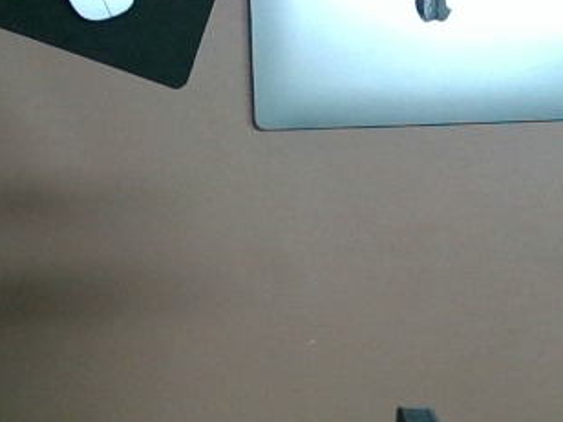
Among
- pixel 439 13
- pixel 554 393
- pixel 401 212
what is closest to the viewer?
pixel 439 13

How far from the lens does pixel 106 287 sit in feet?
2.136

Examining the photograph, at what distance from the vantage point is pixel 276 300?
26.00 inches

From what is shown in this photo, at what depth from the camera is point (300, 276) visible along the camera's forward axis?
0.656 meters

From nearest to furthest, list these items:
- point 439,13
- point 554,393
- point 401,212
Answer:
point 439,13, point 401,212, point 554,393

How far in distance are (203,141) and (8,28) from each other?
196 millimetres

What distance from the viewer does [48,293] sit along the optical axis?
650 mm

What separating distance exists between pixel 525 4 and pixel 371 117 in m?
0.159

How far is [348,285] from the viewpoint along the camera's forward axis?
660 millimetres

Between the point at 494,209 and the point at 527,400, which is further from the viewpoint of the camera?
the point at 527,400

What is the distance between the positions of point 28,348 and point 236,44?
34.3 cm

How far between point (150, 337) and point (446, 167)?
312 mm

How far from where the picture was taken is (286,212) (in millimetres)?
640

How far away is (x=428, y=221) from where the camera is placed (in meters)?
0.647

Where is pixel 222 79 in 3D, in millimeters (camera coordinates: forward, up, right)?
(607, 115, -52)

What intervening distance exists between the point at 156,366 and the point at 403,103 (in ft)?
1.089

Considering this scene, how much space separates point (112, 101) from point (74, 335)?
0.733ft

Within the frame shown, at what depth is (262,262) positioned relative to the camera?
651mm

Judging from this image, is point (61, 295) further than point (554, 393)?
No

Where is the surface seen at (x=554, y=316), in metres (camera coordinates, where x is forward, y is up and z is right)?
(0.675, -0.096, 0.250)

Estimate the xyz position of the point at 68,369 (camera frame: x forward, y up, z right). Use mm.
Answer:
(670, -150, -202)

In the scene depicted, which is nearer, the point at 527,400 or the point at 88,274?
the point at 88,274

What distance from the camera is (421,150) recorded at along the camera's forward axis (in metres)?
0.630
